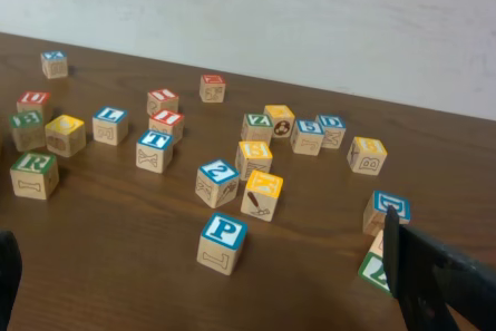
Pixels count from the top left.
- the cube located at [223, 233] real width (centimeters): 3.2
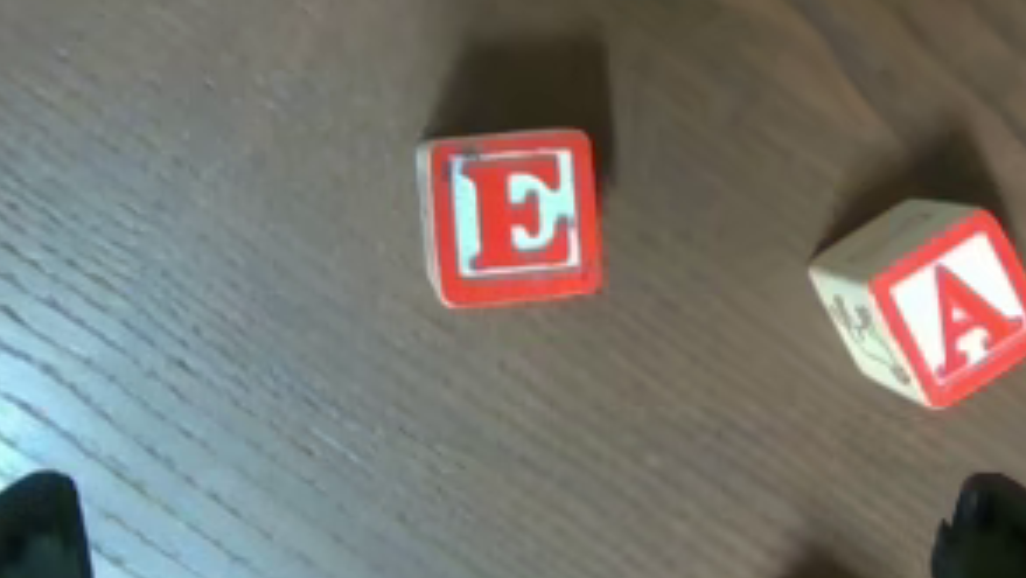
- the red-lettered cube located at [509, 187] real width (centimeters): 3.1
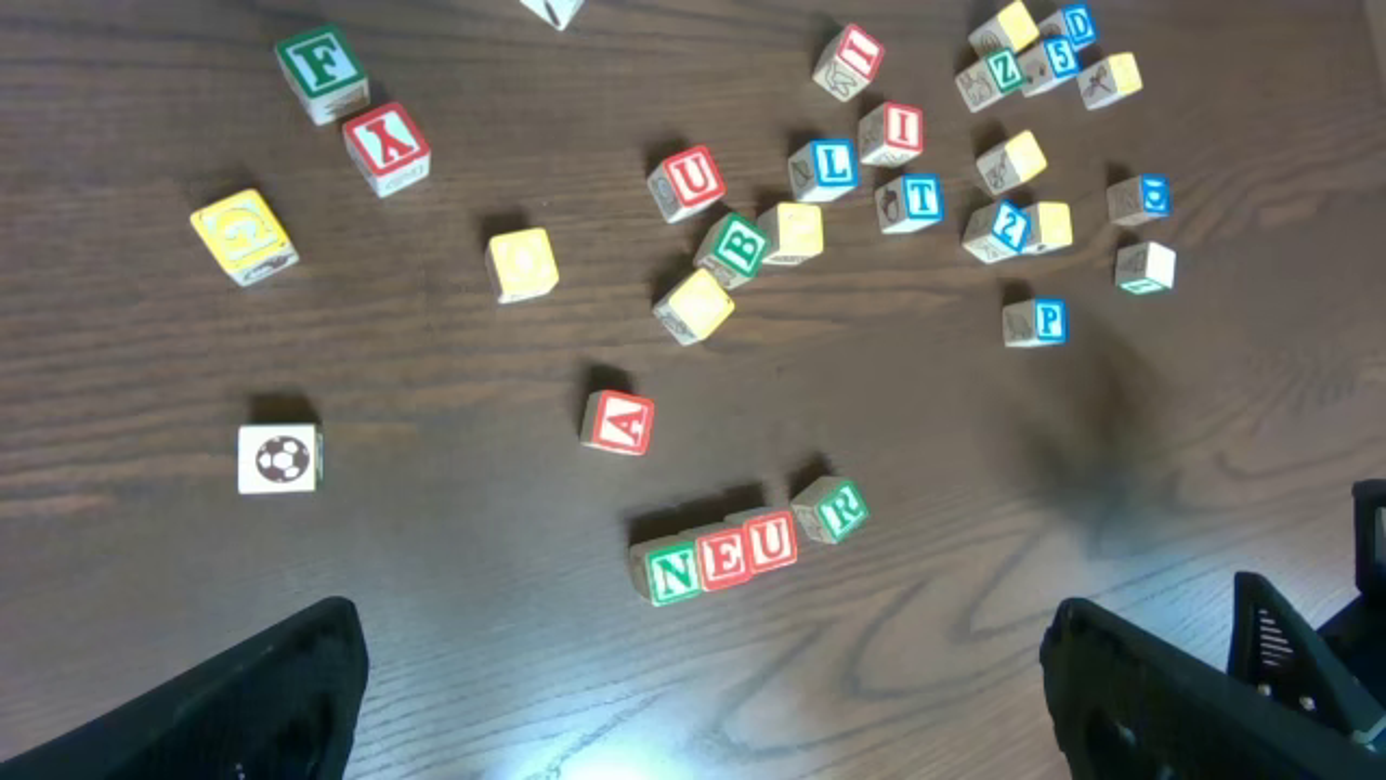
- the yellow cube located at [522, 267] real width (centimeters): 3.3
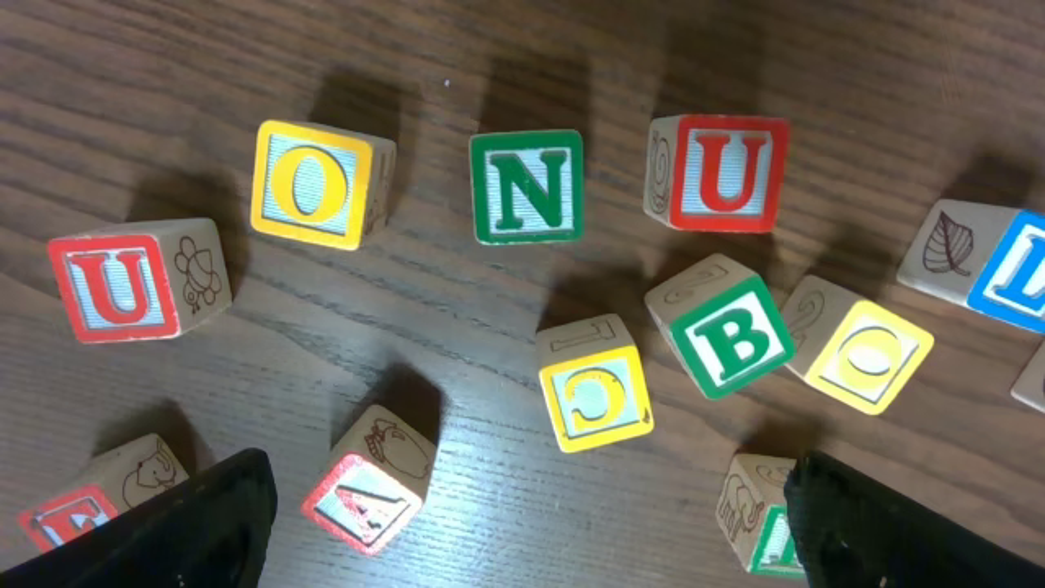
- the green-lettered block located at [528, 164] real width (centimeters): 2.9
